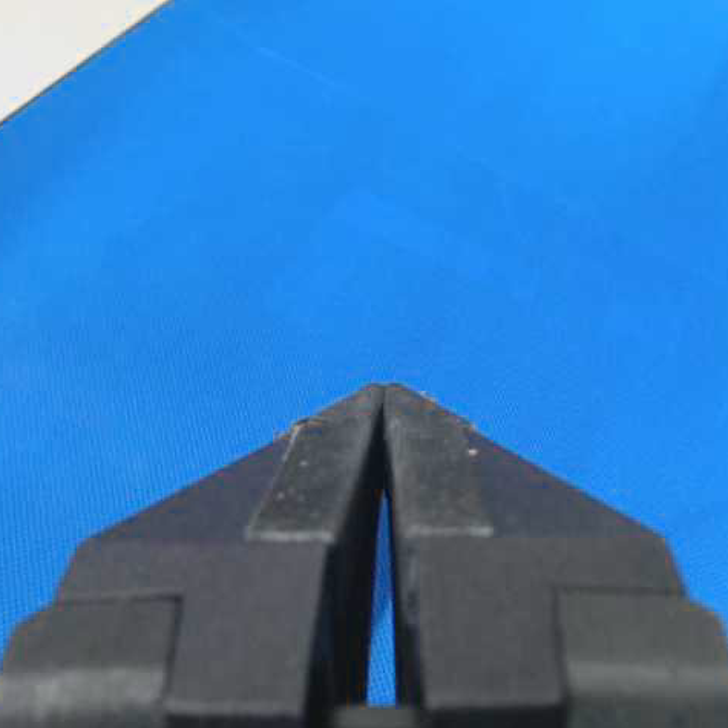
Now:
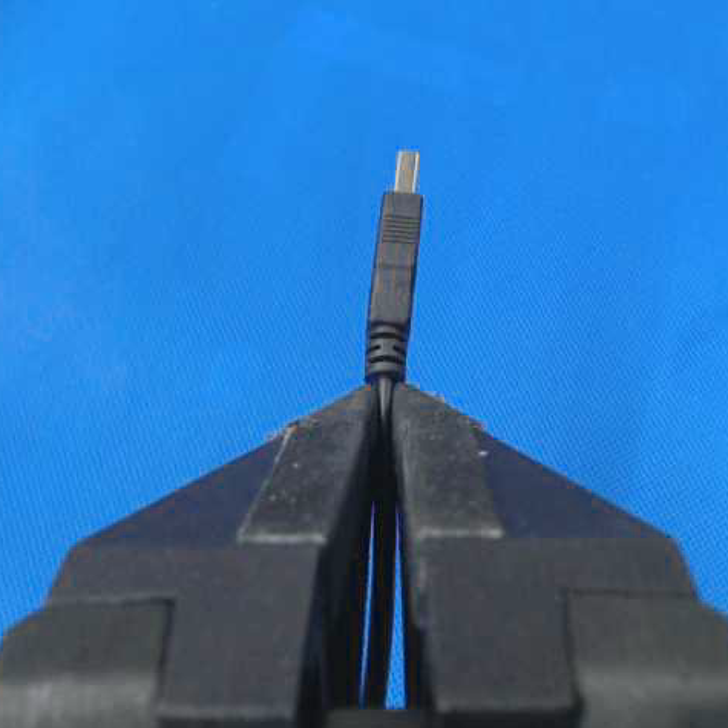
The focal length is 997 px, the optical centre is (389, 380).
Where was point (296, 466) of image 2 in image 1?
on the gripper
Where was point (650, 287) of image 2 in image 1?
[638, 480]
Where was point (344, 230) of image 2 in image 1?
[366, 383]
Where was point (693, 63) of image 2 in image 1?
[687, 303]
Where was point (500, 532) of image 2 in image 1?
on the gripper
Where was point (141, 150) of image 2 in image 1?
[192, 284]
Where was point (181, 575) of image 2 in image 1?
on the gripper
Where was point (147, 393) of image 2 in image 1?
[162, 491]
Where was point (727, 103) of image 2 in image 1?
[714, 340]
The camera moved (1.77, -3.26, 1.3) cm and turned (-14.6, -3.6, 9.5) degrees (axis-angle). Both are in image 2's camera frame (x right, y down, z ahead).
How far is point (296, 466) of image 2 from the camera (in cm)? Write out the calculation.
In image 1: it moves with the camera, so can't triangulate
Estimated depth: about 11.5 cm
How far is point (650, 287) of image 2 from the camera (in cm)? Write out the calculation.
In image 1: (638, 480)
Lens distortion: small
Corrected for the turn = (638, 480) rotated by (14.6, 3.6, -9.5) degrees = (701, 175)
Parallax in y = 175 - 287 = -112 px
Pixels from centre = 175 - 380 = -205 px
Depth = (focal length * move down - pixels from centre * move ahead) / parallax = (997 * (-3.26) - (-205) * 1.3) / (-112) = (-3250.22 - (-266.5)) / (-112) = -2983.72 / (-112) = 26.6 cm
